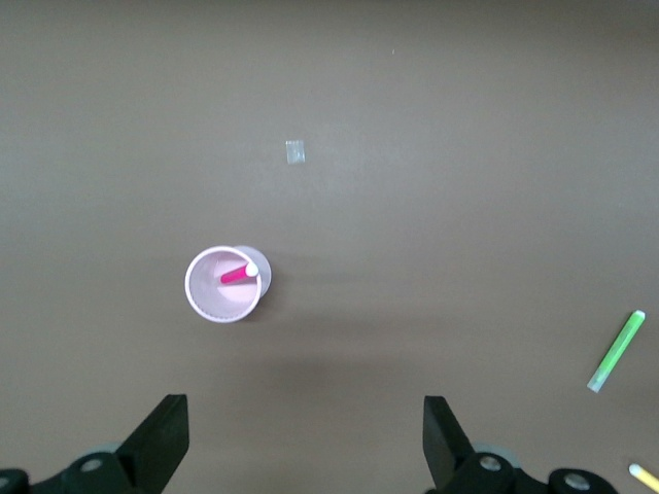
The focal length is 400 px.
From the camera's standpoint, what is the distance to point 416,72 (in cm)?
53.2

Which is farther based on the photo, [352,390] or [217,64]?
[352,390]

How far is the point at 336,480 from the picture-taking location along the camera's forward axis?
0.595m

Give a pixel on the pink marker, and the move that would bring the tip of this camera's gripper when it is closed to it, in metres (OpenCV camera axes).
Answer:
[237,275], offset (-0.115, -0.031, 0.361)

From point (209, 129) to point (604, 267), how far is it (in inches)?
23.01

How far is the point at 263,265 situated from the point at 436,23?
0.393 meters

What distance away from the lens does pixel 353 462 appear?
592 millimetres

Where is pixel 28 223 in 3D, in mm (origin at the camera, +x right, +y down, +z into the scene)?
(-427, -39, 555)

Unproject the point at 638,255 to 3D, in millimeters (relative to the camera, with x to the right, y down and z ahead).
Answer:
(433, 6, 558)

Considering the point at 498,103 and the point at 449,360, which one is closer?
the point at 498,103

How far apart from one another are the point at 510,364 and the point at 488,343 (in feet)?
0.153

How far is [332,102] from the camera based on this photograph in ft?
1.760

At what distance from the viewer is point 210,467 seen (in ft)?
1.947

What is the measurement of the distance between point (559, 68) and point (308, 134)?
13.76 inches

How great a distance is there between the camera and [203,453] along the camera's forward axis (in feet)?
1.940

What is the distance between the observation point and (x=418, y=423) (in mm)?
585

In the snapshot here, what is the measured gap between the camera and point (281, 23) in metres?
0.525
